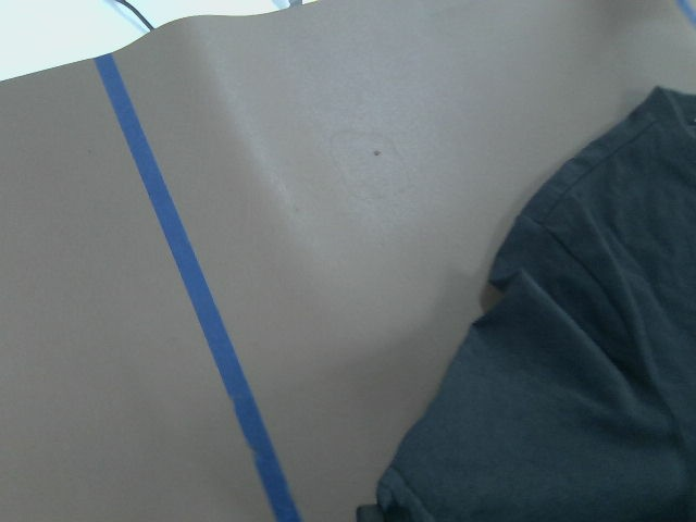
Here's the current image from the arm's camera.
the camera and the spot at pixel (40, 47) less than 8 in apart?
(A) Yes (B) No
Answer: (B)
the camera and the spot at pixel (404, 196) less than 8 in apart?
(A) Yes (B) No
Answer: (B)
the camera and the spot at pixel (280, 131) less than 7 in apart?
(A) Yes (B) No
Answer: (B)
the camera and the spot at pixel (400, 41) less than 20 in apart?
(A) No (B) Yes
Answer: (B)
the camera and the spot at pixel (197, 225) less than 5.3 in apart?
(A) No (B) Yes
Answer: (A)
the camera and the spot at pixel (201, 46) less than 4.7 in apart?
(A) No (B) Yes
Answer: (A)
